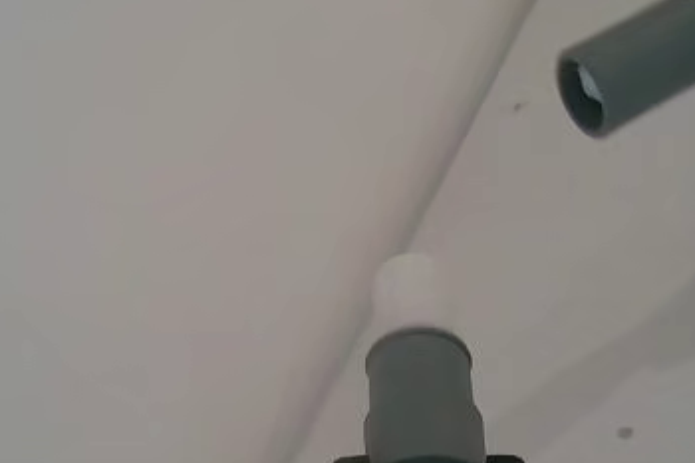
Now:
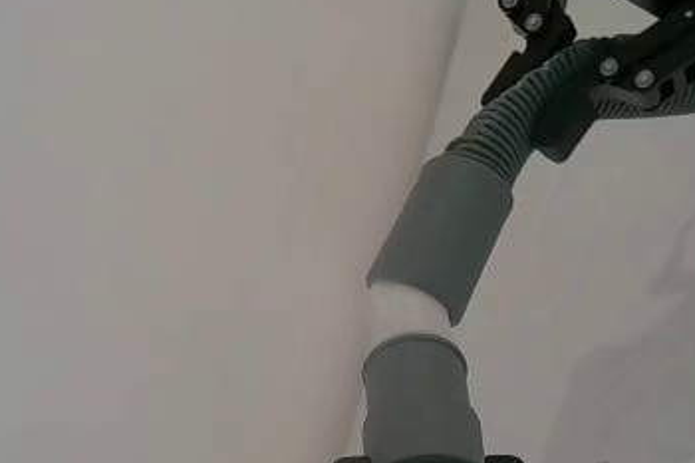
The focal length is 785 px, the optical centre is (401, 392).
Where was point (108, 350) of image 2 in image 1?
[150, 187]
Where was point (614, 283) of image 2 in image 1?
[692, 256]
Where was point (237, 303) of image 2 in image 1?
[288, 175]
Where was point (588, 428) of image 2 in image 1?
[638, 393]
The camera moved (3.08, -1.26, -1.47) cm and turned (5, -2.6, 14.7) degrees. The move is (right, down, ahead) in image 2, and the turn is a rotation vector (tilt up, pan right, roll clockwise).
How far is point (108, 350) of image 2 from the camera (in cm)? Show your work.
Same point in image 1: (150, 187)
Lens distortion: small
Corrected for the turn = (150, 187) rotated by (-5, 2.6, -14.7) degrees = (158, 324)
Shift in x = 158 - 108 = 50 px
Pixels from centre = 158 - 401 = -243 px
Depth = (focal length × move right - pixels from centre × move ahead) / shift = (785 × 3.08 - (-243) × (-1.47)) / 50 = (2417.8 - 357.21) / 50 = 2060.59 / 50 = 41.2 cm
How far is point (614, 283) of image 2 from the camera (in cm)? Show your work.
Same point in image 1: (692, 256)
Lens distortion: small
Corrected for the turn = (692, 256) rotated by (-5, 2.6, -14.7) degrees = (692, 250)
Shift in x = 692 - 614 = 78 px
Pixels from centre = 692 - 401 = 291 px
Depth = (focal length × move right - pixels from centre × move ahead) / shift = (785 × 3.08 - 291 × (-1.47)) / 78 = (2417.8 - (-427.77)) / 78 = 2845.57 / 78 = 36.5 cm
